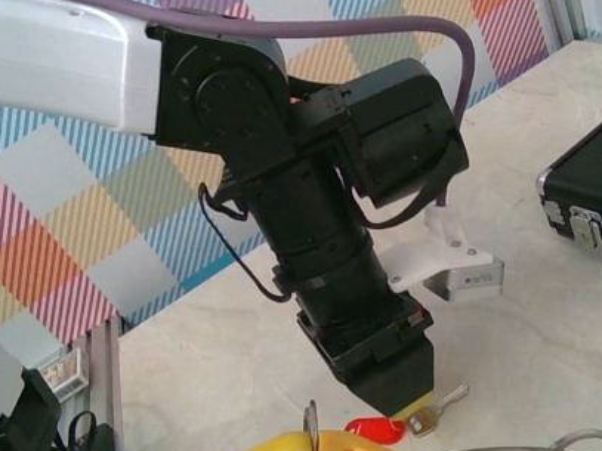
What's the z-distance of point 178,144 from the camera (centimetres)?
It's roughly 28.8 cm from the lens.
What's the z-distance of point 386,169 from the camera (centimetres)?
It's roughly 30.5 cm from the lens.
What's the z-distance of point 342,243 from the camera (centimetres)?
It's roughly 32.2 cm from the lens.
What's the z-distance of point 397,334 from the camera (centimetres)?
It's roughly 34.1 cm from the lens.
What's the z-distance of point 286,383 from the camera (centimetres)?
It's roughly 50.8 cm from the lens.
What's the z-distance of point 176,308 from the camera (centimetres)?
It's roughly 70.8 cm from the lens.
please estimate depth for point 259,299
In centimetres, please.
The camera is 63.8 cm from point 259,299.
